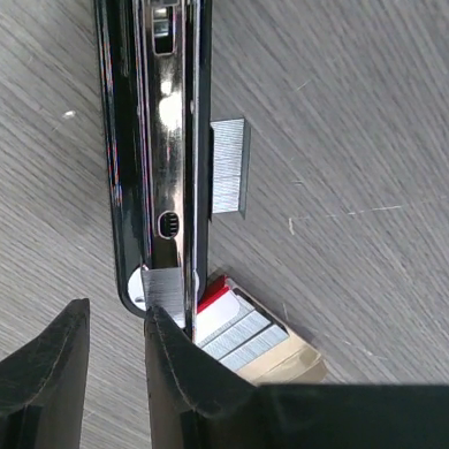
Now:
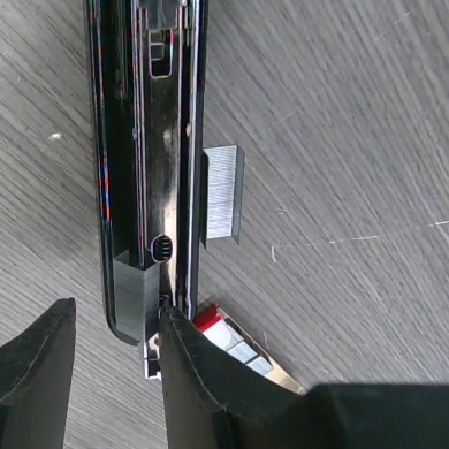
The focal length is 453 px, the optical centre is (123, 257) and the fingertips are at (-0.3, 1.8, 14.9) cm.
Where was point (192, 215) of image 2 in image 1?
[198, 191]
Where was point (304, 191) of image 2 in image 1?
[322, 162]
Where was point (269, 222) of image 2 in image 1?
[286, 194]
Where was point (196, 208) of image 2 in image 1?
[202, 184]
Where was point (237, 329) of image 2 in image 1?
[249, 300]
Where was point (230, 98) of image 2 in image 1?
[243, 69]
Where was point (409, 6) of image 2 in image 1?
out of view
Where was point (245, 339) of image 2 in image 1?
[259, 309]
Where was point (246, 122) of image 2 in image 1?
[260, 93]
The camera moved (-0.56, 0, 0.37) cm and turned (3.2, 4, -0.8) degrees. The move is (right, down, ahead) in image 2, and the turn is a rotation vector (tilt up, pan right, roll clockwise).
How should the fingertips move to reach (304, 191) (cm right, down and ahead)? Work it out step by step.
Same point in image 1: (322, 162)
Lens distortion: small
Without the rotation = (322, 162) rotated by (-3.2, -4, 0.8) degrees = (285, 193)
Shift in x = 285 - 304 = -19 px
Pixels from centre = 285 - 123 = 162 px
Depth = (focal length · move right - pixels from centre · move ahead) / shift = (453 · (-0.56) - 162 · 0.37) / (-19) = (-253.68 - 59.94) / (-19) = -313.62 / (-19) = 16.5 cm
Right of the camera = (x - centre x) · depth / focal length = (304 - 123) · 16.5 / 453 = 6.6 cm
Down from the camera = (y - centre y) · depth / focal length = (191 - 257) · 16.5 / 453 = -2.4 cm
Offset = (right, down, depth) - fingertips = (6.6, -2.4, 16.5) - (-0.3, 1.8, 14.9) = (6.9, -4.2, 1.6) cm
Between the fingers? no
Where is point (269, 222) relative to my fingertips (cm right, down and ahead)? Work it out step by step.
Same point in image 1: (286, 194)
Lens distortion: small
Without the rotation = (286, 194) rotated by (-3.2, -4, 0.8) degrees = (251, 223)
Shift in x = 251 - 269 = -18 px
Pixels from centre = 251 - 123 = 128 px
Depth = (focal length · move right - pixels from centre · move ahead) / shift = (453 · (-0.56) - 128 · 0.37) / (-18) = (-253.68 - 47.36) / (-18) = -301.04 / (-18) = 16.7 cm
Right of the camera = (x - centre x) · depth / focal length = (269 - 123) · 16.7 / 453 = 5.4 cm
Down from the camera = (y - centre y) · depth / focal length = (222 - 257) · 16.7 / 453 = -1.3 cm
Offset = (right, down, depth) - fingertips = (5.4, -1.3, 16.7) - (-0.3, 1.8, 14.9) = (5.7, -3.1, 1.8) cm
Between the fingers? no
